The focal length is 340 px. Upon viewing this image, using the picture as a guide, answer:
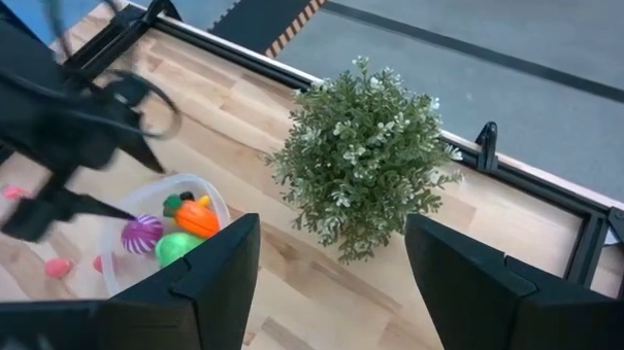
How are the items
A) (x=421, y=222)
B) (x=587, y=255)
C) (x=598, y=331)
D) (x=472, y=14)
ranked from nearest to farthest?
1. (x=598, y=331)
2. (x=421, y=222)
3. (x=587, y=255)
4. (x=472, y=14)

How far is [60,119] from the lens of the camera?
0.260 metres

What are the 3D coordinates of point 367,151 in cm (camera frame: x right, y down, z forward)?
(4.8, -2.0, 28.9)

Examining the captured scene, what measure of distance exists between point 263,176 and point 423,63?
4.894ft

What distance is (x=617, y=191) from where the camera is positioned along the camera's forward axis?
1320 millimetres

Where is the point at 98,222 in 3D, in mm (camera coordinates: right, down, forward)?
(-330, 74, 514)

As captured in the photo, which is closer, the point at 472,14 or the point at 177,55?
the point at 177,55

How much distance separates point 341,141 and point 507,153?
141.4 centimetres

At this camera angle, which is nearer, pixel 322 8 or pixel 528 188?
pixel 528 188

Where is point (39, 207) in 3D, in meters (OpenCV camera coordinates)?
(-0.227, 0.027, 0.276)

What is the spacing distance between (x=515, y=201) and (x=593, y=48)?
1757 mm

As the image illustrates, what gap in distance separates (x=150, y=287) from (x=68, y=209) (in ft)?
0.990

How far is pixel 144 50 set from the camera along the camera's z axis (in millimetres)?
682

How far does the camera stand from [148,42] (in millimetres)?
692

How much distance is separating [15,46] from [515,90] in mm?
1826

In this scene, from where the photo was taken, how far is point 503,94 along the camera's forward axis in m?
1.590

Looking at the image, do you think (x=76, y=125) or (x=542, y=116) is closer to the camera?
(x=76, y=125)

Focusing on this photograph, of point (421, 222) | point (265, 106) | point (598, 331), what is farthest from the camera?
point (265, 106)

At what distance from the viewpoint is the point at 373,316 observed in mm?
413

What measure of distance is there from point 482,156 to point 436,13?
1.732 m

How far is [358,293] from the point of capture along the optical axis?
427 mm

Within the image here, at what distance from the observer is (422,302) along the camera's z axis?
1.358 ft

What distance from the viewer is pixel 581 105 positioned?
4.958 ft
